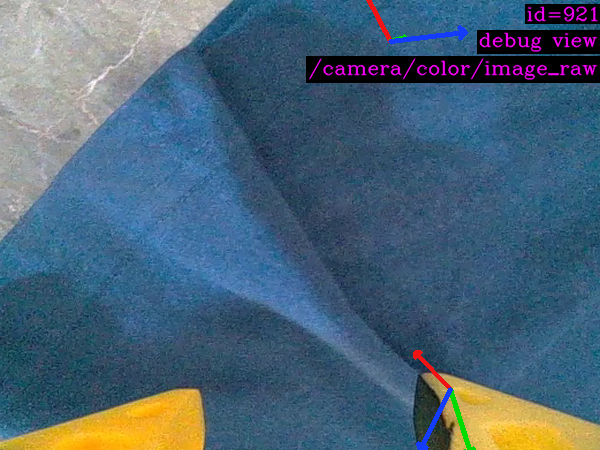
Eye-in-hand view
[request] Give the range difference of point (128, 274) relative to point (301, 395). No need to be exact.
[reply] Roughly -1 inch
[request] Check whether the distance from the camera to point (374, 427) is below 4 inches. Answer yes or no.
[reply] No
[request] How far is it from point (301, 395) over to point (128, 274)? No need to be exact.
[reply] Roughly 3 inches
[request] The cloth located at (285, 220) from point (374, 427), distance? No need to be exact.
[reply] Roughly 3 inches
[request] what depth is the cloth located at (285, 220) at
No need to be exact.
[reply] Roughly 5 inches
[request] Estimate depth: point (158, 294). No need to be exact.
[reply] Roughly 5 inches
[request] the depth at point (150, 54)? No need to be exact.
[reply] Roughly 5 inches
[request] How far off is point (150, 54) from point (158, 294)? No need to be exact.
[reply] Roughly 3 inches
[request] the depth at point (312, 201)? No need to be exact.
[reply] Roughly 6 inches
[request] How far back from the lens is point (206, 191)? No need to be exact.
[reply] Roughly 5 inches
